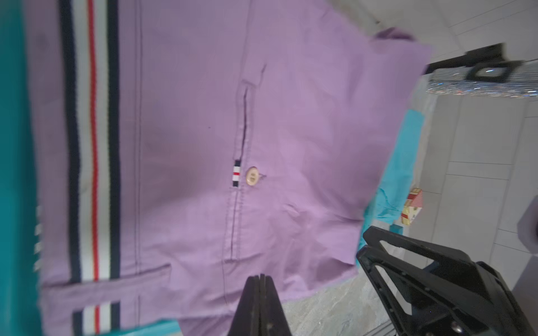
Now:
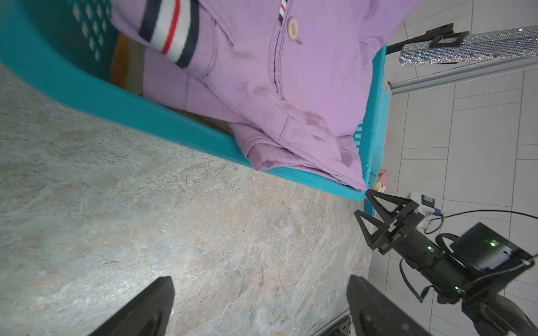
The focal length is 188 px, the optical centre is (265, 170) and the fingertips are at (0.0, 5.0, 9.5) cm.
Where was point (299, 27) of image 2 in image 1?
[261, 166]
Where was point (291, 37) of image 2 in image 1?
[251, 184]
